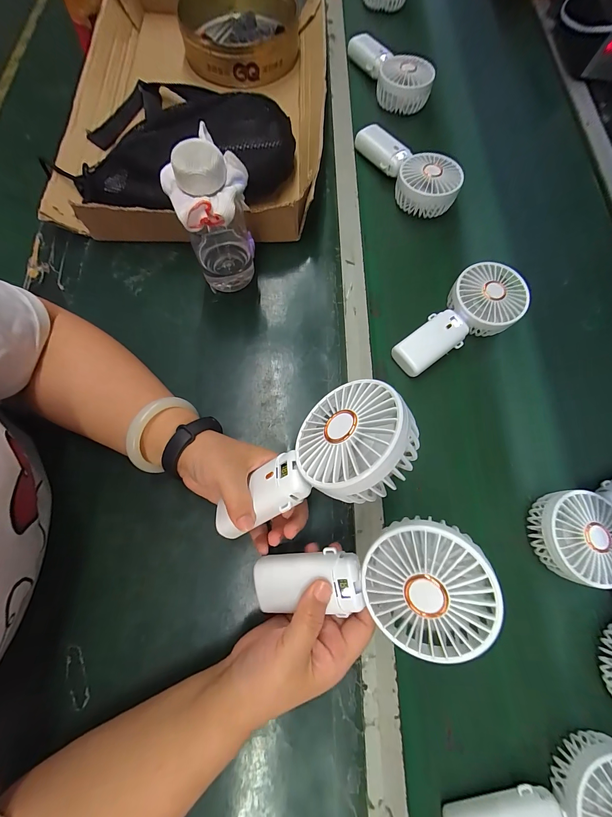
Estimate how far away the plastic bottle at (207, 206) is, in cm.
33.0
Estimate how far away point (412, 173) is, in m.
0.45
